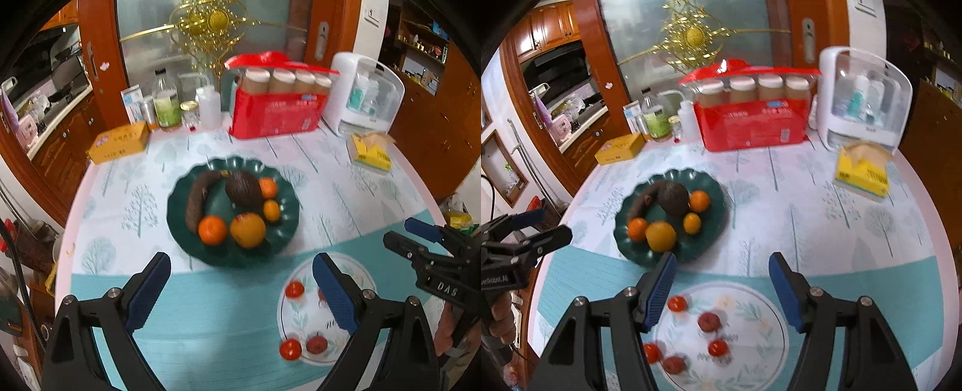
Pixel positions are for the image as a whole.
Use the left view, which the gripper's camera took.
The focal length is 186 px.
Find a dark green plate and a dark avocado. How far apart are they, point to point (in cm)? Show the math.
Dark green plate: at (288, 228), depth ≈ 30.9 cm
Dark avocado: at (243, 193), depth ≈ 31.0 cm
Gap across the image ≈ 9.8 cm
Depth gap = 31.0 - 30.9 = 0.1 cm
Straight-line distance = √(gap across the image² + depth gap²) = √(9.8² + 0.1²) = 9.8 cm
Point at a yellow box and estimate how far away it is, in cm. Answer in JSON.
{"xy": [118, 144], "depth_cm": 40.6}
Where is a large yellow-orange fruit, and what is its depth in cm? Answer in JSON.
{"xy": [247, 230], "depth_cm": 27.3}
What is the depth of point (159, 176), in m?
0.40
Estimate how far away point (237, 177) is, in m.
0.32
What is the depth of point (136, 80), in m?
0.43
